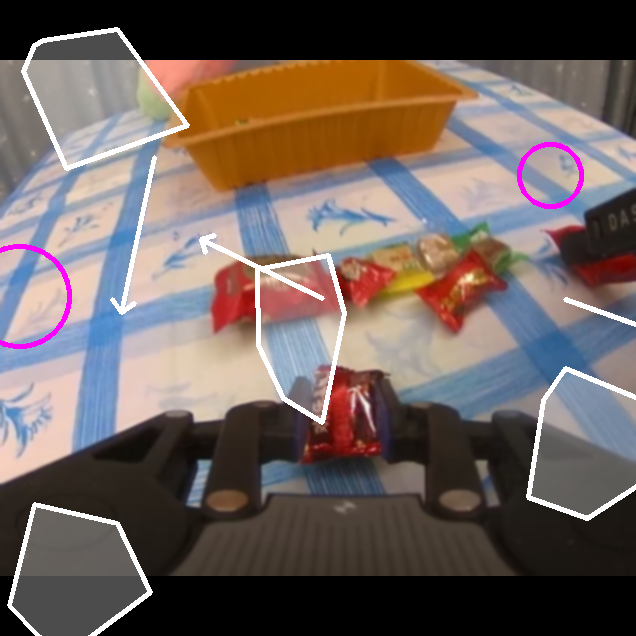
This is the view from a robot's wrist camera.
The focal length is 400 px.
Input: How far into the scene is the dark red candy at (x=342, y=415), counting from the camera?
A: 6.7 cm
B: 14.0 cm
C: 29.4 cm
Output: B
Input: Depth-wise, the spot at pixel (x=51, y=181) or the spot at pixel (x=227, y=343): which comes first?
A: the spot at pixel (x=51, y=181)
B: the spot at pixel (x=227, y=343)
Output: B
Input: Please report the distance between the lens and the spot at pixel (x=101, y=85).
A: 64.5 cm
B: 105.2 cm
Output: A
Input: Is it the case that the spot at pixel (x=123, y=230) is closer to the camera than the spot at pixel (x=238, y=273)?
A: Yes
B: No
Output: B
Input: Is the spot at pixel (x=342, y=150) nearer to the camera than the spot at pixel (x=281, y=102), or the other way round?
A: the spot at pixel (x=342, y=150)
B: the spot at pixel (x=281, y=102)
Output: A
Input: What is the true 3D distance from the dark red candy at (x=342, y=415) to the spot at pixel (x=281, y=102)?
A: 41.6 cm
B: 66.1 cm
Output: A
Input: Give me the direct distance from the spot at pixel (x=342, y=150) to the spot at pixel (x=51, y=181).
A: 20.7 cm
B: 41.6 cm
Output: B
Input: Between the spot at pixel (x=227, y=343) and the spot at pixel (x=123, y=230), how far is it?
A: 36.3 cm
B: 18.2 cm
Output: B
